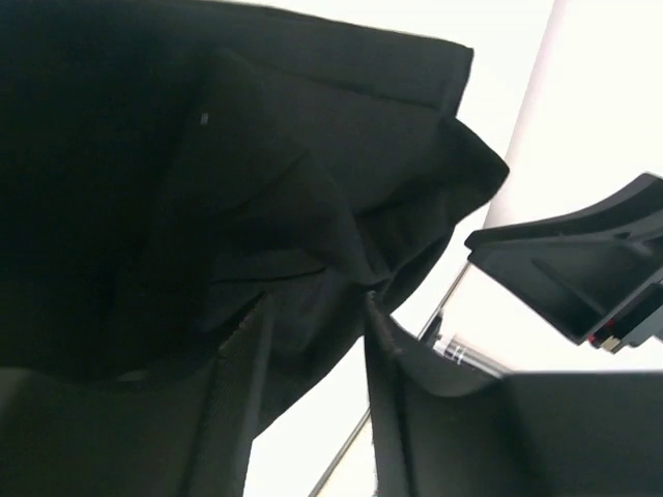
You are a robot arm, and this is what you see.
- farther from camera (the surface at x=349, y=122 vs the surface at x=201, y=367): The surface at x=349, y=122
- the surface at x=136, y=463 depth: 2.1 in
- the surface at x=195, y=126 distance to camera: 4.5 in
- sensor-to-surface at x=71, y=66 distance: 3.5 in
